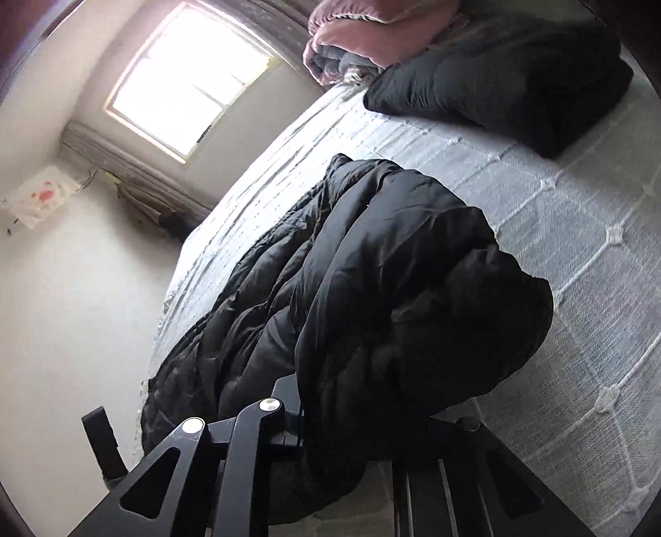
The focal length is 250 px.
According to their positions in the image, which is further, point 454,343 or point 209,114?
point 209,114

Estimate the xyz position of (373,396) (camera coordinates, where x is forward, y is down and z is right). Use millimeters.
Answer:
(69, 32, 12)

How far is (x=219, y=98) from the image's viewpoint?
1.696 metres

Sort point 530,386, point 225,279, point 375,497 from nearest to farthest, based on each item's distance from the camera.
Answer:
1. point 530,386
2. point 375,497
3. point 225,279

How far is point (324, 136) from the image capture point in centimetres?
58.7

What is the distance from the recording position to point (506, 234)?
5.71 inches

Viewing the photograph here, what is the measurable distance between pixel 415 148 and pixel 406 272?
282mm

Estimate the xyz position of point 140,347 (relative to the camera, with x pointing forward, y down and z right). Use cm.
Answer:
(136.6, 42.7, -137.0)

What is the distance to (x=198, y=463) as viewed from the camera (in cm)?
5.2

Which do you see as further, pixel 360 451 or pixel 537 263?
pixel 537 263

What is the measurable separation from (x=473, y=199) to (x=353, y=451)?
202 millimetres

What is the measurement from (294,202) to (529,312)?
45.9cm

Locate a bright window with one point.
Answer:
(186, 83)

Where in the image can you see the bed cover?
[578,247]

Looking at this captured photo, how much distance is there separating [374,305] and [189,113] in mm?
2710

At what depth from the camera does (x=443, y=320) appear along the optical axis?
0.067 metres

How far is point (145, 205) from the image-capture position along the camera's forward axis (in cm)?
167.7

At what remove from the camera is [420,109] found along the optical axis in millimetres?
277

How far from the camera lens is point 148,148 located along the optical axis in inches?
66.00
